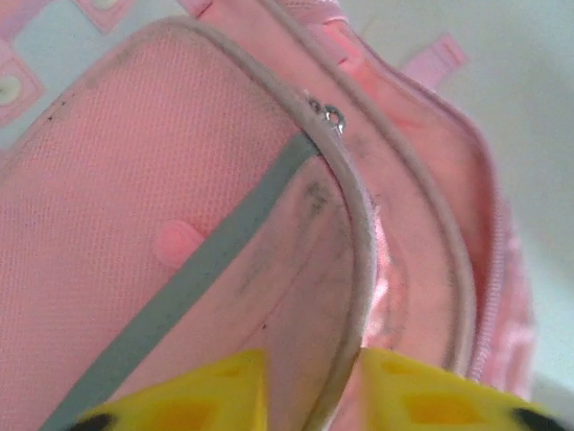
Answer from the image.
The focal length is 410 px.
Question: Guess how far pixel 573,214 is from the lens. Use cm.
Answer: That's 30.6 centimetres.

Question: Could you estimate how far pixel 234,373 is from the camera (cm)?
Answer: Approximately 8.0 centimetres.

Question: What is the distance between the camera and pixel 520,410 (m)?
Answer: I'd estimate 0.062 metres.

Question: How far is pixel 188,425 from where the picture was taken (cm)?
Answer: Looks like 7.1 centimetres.

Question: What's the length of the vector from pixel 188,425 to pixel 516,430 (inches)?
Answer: I get 2.0 inches.

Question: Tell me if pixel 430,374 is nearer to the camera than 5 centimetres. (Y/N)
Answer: N

